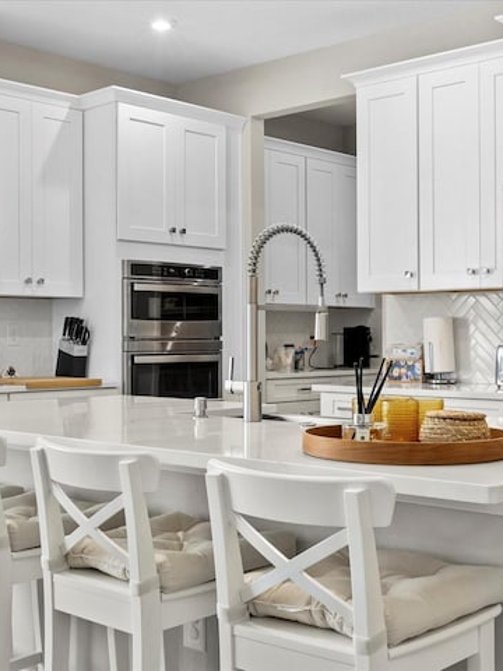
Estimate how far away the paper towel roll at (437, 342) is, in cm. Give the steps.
Edge pixels: (437, 316), (440, 374)
True size ≈ 31.0 cm
Size in pixels = √((440 - 437)² + (374 - 316)²) = 58 px
Focal length ≈ 940 px
Depth = focal length × true size / size in pixels = 940 × 31.0 / 58 = 502.4 cm
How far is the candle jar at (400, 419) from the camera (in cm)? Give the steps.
Edge pixels: (400, 397), (400, 441)
True size ≈ 10.0 cm
Size in pixels = 441 - 397 = 44 px
Depth = focal length × true size / size in pixels = 940 × 10.0 / 44 = 213.6 cm
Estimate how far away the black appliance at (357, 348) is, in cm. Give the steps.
Edge pixels: (364, 325), (364, 367)
True size ≈ 31.0 cm
Size in pixels = 367 - 325 = 42 px
Depth = focal length × true size / size in pixels = 940 × 31.0 / 42 = 693.8 cm
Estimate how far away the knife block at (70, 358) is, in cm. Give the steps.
Edge pixels: (69, 338), (69, 377)
True size ≈ 21.9 cm
Size in pixels = 377 - 338 = 39 px
Depth = focal length × true size / size in pixels = 940 × 21.9 / 39 = 527.8 cm
